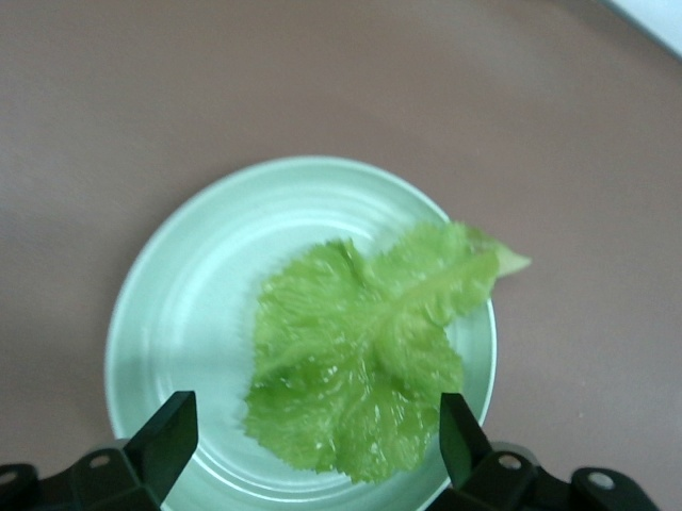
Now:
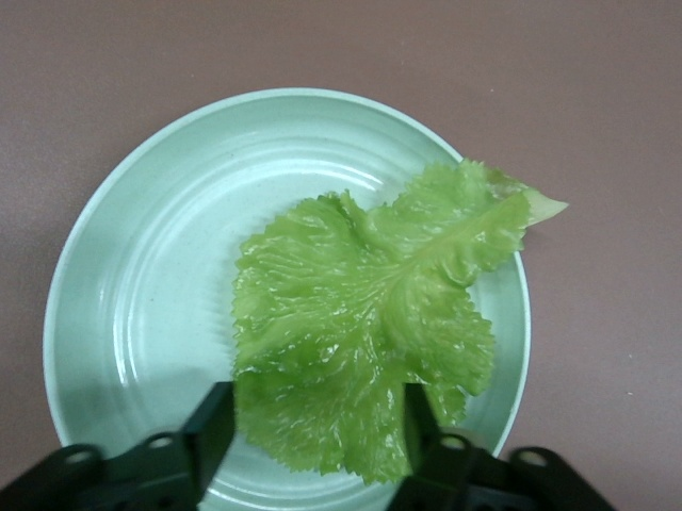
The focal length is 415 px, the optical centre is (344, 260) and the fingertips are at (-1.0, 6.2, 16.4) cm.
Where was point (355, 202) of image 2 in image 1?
[357, 250]
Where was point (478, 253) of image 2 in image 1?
[455, 300]
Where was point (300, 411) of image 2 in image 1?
[303, 421]
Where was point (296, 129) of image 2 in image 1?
[312, 188]
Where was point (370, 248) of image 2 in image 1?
[367, 287]
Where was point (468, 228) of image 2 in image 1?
[448, 277]
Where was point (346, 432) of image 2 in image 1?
[339, 439]
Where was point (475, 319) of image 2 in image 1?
[449, 353]
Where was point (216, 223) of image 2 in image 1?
[242, 262]
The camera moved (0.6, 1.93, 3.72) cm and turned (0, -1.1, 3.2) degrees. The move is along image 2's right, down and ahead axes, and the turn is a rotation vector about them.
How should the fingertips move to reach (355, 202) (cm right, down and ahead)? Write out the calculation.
In image 1: (357, 250)
Lens distortion: small
With the camera's turn undone = (357, 250) rotated by (0, 1.1, -3.2) degrees = (364, 249)
Parallax in y = 249 - 202 = 47 px
Pixels from centre = 249 - 260 = -11 px
Depth = (focal length * move down - pixels from centre * move ahead) / parallax = (415 * 1.93 - (-11) * 3.72) / 47 = (800.95 - (-40.92)) / 47 = 841.87 / 47 = 17.9 cm
Right of the camera = (x - centre x) * depth / focal length = (355 - 344) * 17.9 / 415 = 0.5 cm
Down from the camera = (y - centre y) * depth / focal length = (202 - 260) * 17.9 / 415 = -2.5 cm
From the fingertips = (right, down, depth) - fingertips = (0.5, -2.5, 17.9) - (-1.0, 6.2, 16.4) = (1.5, -8.7, 1.5) cm
Is that point where the fingertips would close? no
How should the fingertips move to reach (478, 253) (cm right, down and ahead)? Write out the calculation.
In image 1: (455, 300)
Lens distortion: small
With the camera's turn undone = (455, 300) rotated by (0, 1.1, -3.2) degrees = (466, 294)
Parallax in y = 294 - 253 = 41 px
Pixels from centre = 294 - 260 = 34 px
Depth = (focal length * move down - pixels from centre * move ahead) / parallax = (415 * 1.93 - 34 * 3.72) / 41 = (800.95 - 126.48) / 41 = 674.47 / 41 = 16.5 cm
Right of the camera = (x - centre x) * depth / focal length = (478 - 344) * 16.5 / 415 = 5.3 cm
Down from the camera = (y - centre y) * depth / focal length = (253 - 260) * 16.5 / 415 = -0.3 cm
From the fingertips = (right, down, depth) - fingertips = (5.3, -0.3, 16.5) - (-1.0, 6.2, 16.4) = (6.3, -6.5, 0.1) cm
Is that point where the fingertips would close? no
